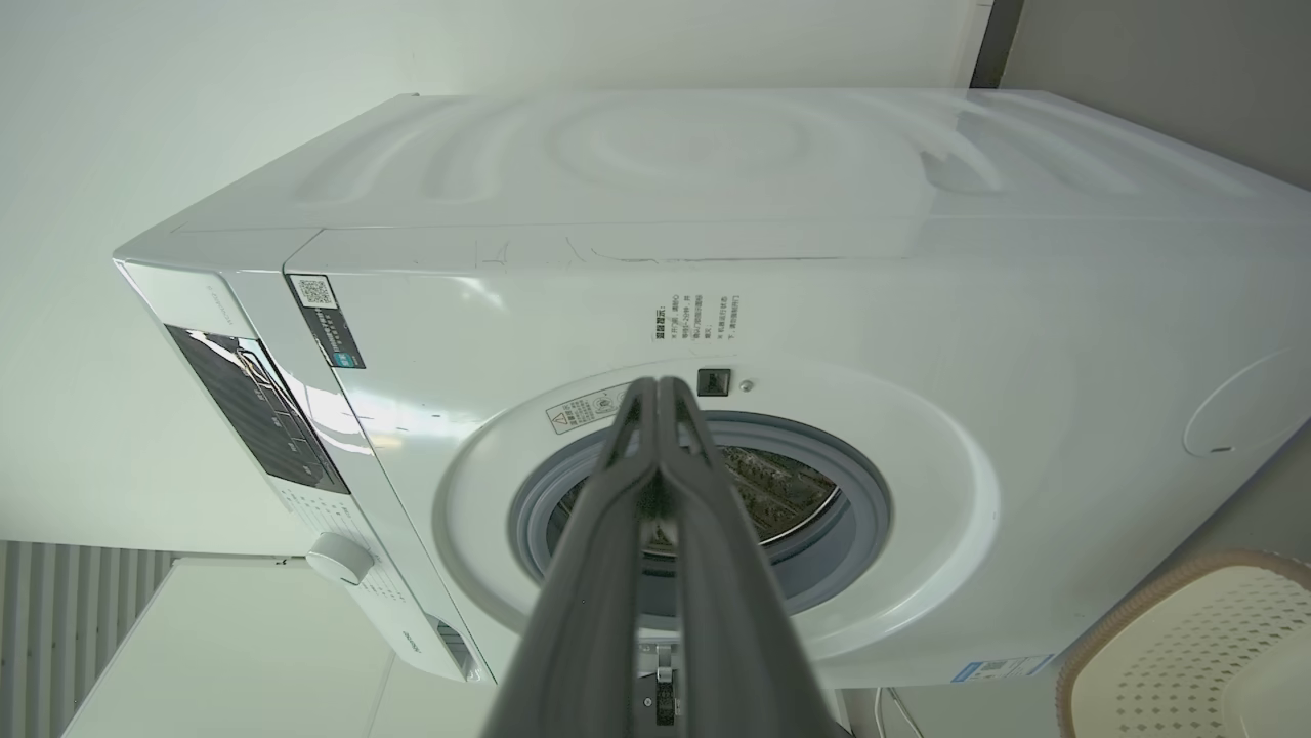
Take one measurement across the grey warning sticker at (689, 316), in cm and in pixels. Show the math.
Physical span ≈ 4.9 cm
Edges: (655, 316), (740, 318)
Span in the image = √((740 - 655)² + (318 - 316)²) = 85 px
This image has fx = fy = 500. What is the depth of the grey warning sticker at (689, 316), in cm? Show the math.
Depth = focal length · physical span / span in the image = 500 · 4.9 / 85 = 28.8 cm
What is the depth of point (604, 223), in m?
0.307
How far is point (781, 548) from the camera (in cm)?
60.1
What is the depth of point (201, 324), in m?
0.304
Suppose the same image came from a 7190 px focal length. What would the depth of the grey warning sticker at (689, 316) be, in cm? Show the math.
Depth = focal length · physical span / span in the image = 7190 · 4.9 / 85 = 414.5 cm
